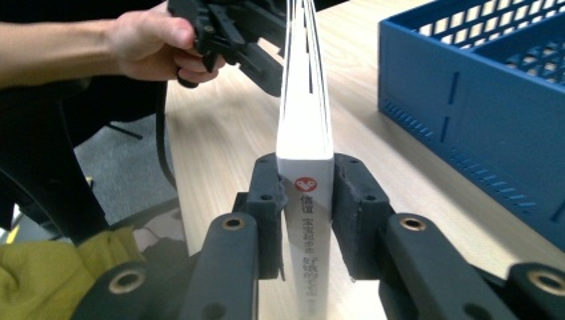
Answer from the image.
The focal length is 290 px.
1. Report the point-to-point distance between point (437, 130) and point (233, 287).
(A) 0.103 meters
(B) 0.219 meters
(B)
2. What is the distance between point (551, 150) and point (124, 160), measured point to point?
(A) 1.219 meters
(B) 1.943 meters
(B)
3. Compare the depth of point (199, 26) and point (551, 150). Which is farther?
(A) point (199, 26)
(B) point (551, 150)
(A)
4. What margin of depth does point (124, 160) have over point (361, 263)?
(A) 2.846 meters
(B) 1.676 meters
(B)
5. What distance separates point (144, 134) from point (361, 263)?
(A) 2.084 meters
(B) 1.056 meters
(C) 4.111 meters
(A)
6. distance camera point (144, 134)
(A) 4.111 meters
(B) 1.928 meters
(B)
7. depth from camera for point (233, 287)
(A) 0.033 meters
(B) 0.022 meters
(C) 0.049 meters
(C)
